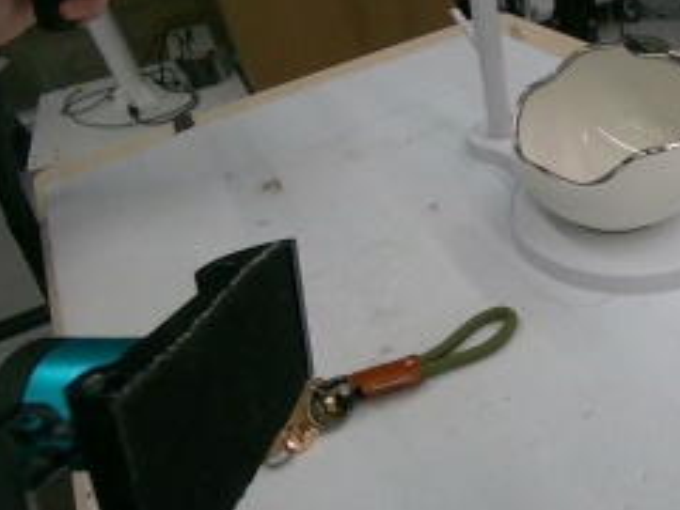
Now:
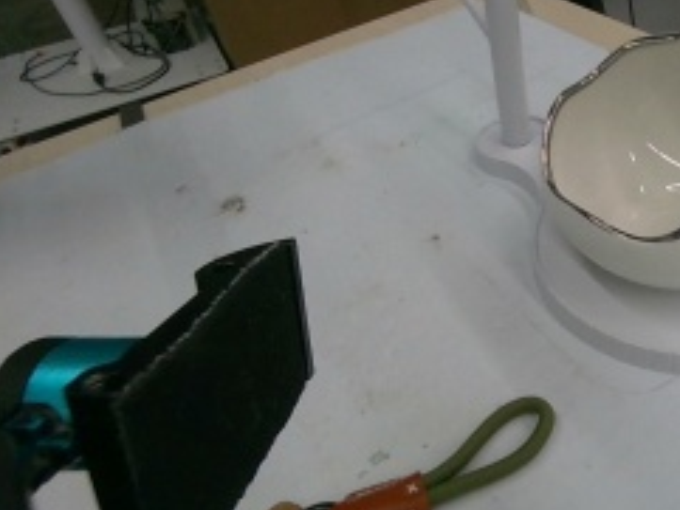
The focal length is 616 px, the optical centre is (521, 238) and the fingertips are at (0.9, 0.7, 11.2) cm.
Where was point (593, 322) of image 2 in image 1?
[551, 257]
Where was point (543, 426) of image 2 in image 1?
[508, 326]
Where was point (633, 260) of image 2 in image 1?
[578, 204]
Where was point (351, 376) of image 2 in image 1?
[365, 299]
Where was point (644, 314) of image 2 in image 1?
[591, 250]
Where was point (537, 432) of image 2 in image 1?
[504, 329]
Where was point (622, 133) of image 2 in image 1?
[577, 119]
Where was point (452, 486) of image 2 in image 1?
[439, 363]
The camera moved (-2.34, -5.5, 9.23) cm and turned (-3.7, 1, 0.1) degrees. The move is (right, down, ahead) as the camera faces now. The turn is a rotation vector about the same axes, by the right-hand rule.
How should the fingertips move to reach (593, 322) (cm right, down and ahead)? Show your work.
In image 1: (551, 257)
Lens distortion: small
With the camera's turn undone = (551, 257) rotated by (3.7, -1, -0.1) degrees = (540, 217)
Disparity in y = 217 - 322 = -105 px
Pixels from centre = 217 - 238 = -21 px
Depth = (focal length * move down - pixels from centre * move ahead) / disparity = (616 * (-5.5) - (-21) * 9.23) / (-105) = (-3388 - (-193.83)) / (-105) = -3194.17 / (-105) = 30.4 cm
Right of the camera = (x - centre x) * depth / focal length = (593 - 521) * 30.4 / 616 = 3.6 cm
Down from the camera = (y - centre y) * depth / focal length = (322 - 238) * 30.4 / 616 = 4.1 cm
Offset = (right, down, depth) - fingertips = (3.6, 4.1, 30.4) - (0.9, 0.7, 11.2) = (2.7, 3.4, 19.2) cm
Between the fingers? no
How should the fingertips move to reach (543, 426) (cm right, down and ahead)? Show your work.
In image 1: (508, 326)
Lens distortion: small
With the camera's turn undone = (508, 326) rotated by (3.7, -1, -0.1) degrees = (497, 286)
Disparity in y = 286 - 426 = -140 px
Pixels from centre = 286 - 238 = 48 px
Depth = (focal length * move down - pixels from centre * move ahead) / disparity = (616 * (-5.5) - 48 * 9.23) / (-140) = (-3388 - 443.04) / (-140) = -3831.04 / (-140) = 27.4 cm
Right of the camera = (x - centre x) * depth / focal length = (543 - 521) * 27.4 / 616 = 1.0 cm
Down from the camera = (y - centre y) * depth / focal length = (426 - 238) * 27.4 / 616 = 8.4 cm
Offset = (right, down, depth) - fingertips = (1.0, 8.4, 27.4) - (0.9, 0.7, 11.2) = (0.1, 7.7, 16.2) cm
Between the fingers? no
